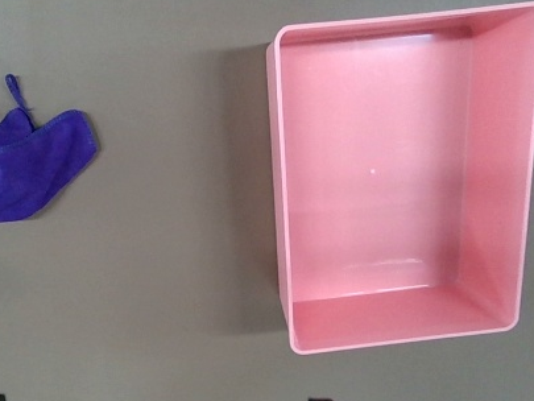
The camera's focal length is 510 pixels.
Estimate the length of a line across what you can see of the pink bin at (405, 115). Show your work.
Real size ≈ 24.6 cm
Edges: (275, 185), (530, 171)
Size in pixels = sqrt((530 - 275)^2 + (185 - 171)^2) = 255 px
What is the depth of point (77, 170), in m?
0.553
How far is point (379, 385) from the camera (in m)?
0.658
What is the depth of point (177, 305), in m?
0.614
